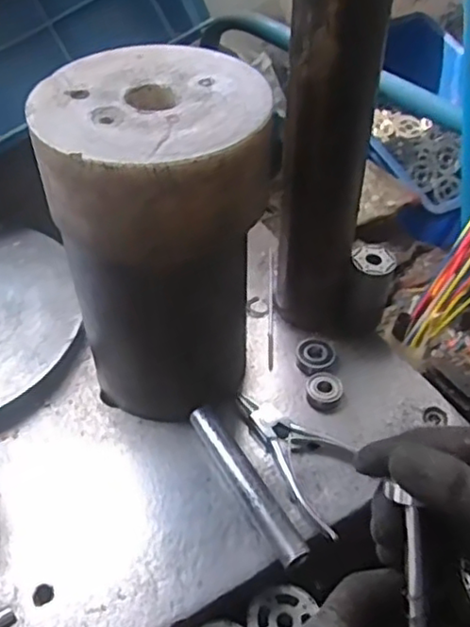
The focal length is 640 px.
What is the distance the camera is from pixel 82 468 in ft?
1.646

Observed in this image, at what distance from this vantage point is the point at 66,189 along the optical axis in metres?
0.368

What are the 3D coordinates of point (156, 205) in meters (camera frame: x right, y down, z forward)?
(-0.044, -0.060, 0.359)

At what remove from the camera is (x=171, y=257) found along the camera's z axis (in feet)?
1.287

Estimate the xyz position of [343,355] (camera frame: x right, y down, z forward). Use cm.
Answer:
(9.6, 3.7, 57.1)

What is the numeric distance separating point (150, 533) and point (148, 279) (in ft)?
0.611

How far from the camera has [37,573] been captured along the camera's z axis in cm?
44.3

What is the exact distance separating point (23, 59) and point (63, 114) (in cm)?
29.8

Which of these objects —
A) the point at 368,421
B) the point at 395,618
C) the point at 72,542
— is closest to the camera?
the point at 395,618

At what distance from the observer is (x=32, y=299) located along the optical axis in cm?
59.8

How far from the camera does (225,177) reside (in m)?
0.365

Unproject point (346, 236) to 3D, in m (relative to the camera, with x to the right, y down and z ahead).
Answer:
(0.094, -0.065, 0.540)

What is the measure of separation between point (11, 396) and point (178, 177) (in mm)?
272

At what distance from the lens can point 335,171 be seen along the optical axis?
0.488 m

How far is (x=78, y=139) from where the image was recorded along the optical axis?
352 mm

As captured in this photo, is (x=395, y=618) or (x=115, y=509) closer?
(x=395, y=618)

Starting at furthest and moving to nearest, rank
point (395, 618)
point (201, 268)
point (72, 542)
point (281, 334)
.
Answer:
point (281, 334), point (72, 542), point (201, 268), point (395, 618)

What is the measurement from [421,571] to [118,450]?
250mm

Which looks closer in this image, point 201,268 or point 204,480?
point 201,268

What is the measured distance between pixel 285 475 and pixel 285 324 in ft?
0.529

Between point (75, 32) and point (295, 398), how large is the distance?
16.29 inches

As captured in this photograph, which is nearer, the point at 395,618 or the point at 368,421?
the point at 395,618

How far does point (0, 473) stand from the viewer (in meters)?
0.496
